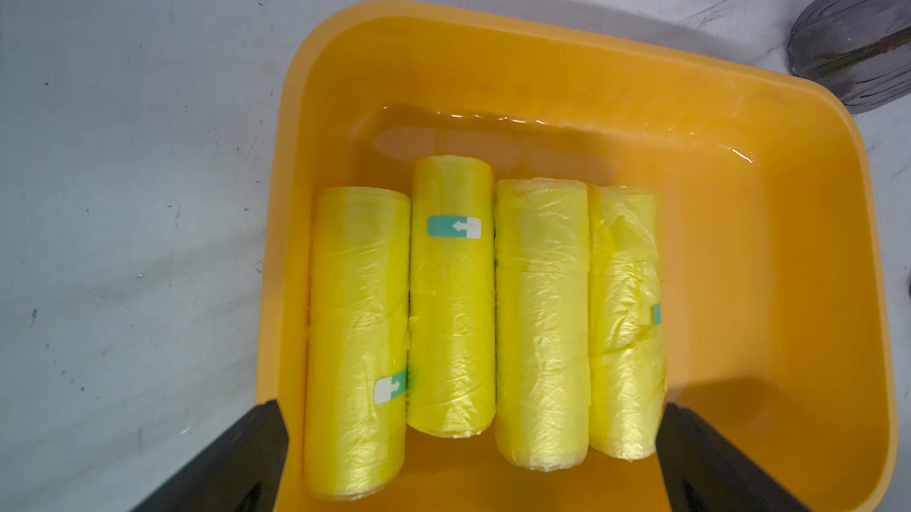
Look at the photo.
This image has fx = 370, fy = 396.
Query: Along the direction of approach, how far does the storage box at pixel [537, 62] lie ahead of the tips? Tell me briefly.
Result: 15.6 centimeters or so.
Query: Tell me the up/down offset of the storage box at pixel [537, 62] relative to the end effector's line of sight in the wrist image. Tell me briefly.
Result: A correction of 6.7 centimeters up.
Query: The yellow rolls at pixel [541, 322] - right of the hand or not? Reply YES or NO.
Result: YES
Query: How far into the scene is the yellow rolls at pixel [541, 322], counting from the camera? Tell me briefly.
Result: The yellow rolls at pixel [541, 322] sit about 18.4 centimeters away.
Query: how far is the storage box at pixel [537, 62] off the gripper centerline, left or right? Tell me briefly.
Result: Just about 2.7 centimeters right.
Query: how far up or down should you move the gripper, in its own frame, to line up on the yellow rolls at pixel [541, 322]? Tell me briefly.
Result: Go 3.8 centimeters down.
